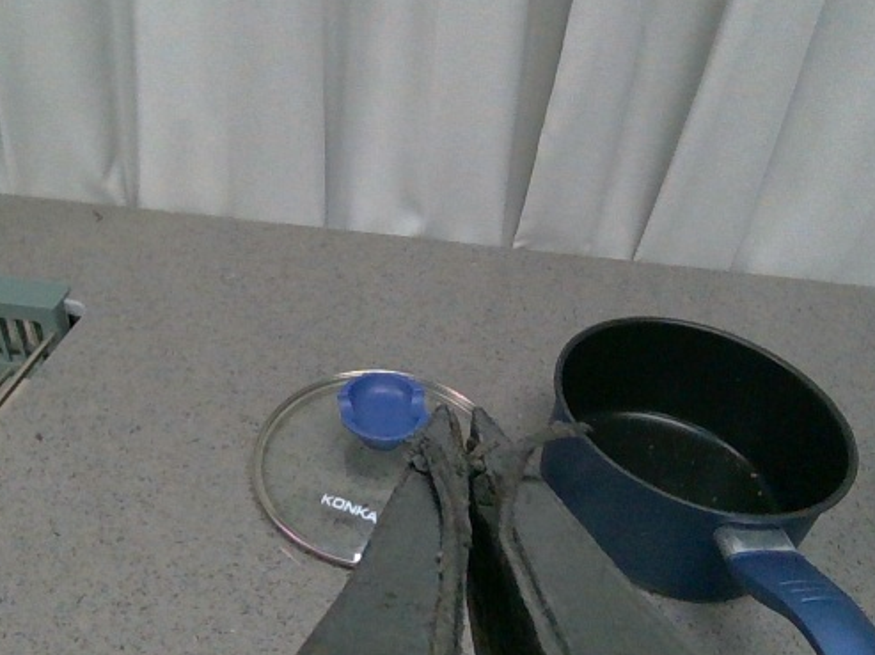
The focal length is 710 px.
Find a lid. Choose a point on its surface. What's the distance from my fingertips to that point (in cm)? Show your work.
Where the fingertips would meet: pixel (455, 431), depth ≈ 10.2 cm
Lid: pixel (323, 485), depth ≈ 45.2 cm
Ahead = object depth - fingertip depth = 45.2 - 10.2 = 35.0 cm
Right of the fingertips ≈ -4.9 cm
Down from the fingertips ≈ 9.8 cm
Total distance = √(ahead² + right² + down²) = √(35.0² + (-4.9)² + 9.8²) = 36.7 cm
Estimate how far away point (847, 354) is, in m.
0.61
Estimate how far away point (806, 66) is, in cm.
61.2
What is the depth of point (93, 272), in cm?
65.3
